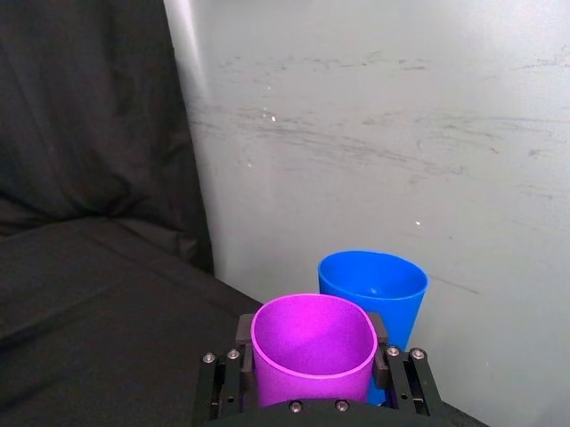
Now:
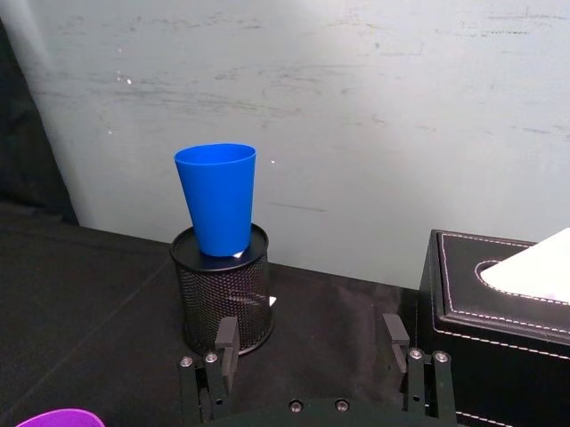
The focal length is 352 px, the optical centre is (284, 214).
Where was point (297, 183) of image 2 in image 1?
[447, 253]
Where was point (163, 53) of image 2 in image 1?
[310, 93]
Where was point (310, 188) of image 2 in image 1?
[463, 261]
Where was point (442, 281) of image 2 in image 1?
out of view
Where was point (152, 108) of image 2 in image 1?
[292, 147]
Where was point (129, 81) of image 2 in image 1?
[273, 118]
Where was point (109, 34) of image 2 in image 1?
[261, 72]
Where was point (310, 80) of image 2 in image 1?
[484, 134]
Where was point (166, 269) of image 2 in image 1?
hidden
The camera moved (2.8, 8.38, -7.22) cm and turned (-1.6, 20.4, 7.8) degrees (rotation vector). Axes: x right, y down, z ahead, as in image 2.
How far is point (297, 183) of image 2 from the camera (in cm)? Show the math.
In image 1: (447, 253)
Lens distortion: small
With the camera's turn undone = (447, 253) rotated by (1.6, -20.4, -7.8) degrees = (314, 228)
Disparity in y = 228 - 183 = 45 px
Pixels from centre = 228 - 214 = 14 px
Depth = (focal length · move down - pixels from centre · move ahead) / disparity = (352 · 8.38 - 14 · (-7.22)) / 45 = (2949.76 - (-101.08)) / 45 = 3050.84 / 45 = 67.8 cm
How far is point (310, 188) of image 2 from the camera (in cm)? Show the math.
In image 1: (463, 261)
Lens distortion: small
With the camera's turn undone = (463, 261) rotated by (1.6, -20.4, -7.8) degrees = (328, 233)
Disparity in y = 233 - 188 = 45 px
Pixels from centre = 233 - 214 = 19 px
Depth = (focal length · move down - pixels from centre · move ahead) / disparity = (352 · 8.38 - 19 · (-7.22)) / 45 = (2949.76 - (-137.18)) / 45 = 3086.94 / 45 = 68.6 cm
